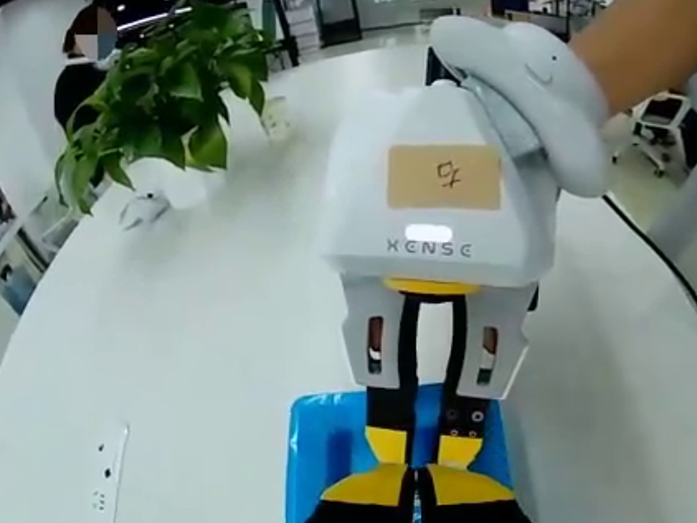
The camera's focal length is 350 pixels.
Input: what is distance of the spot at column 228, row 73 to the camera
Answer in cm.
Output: 43.6 cm
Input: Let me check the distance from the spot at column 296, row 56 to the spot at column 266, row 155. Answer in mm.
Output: 1216 mm
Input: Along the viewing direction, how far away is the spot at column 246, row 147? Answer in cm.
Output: 70.5 cm
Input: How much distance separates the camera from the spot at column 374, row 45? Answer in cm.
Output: 445.4 cm
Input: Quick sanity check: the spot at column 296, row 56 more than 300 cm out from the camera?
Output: no
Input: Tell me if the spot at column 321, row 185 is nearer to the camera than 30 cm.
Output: no
